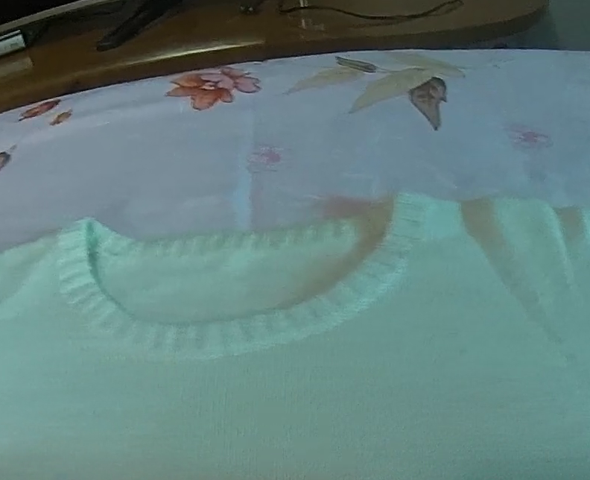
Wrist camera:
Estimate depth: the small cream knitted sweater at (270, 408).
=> Estimated at 18.6 centimeters.
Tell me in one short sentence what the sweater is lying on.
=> The sweater is lying on a pale cloth printed with flowers and leaves.
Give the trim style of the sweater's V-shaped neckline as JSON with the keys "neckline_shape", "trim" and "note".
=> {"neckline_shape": "round", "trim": "ribbed", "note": "The neckline is round, not V-shaped."}
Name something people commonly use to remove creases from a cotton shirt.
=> A clothes iron
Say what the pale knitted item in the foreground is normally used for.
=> Wearing to keep warm
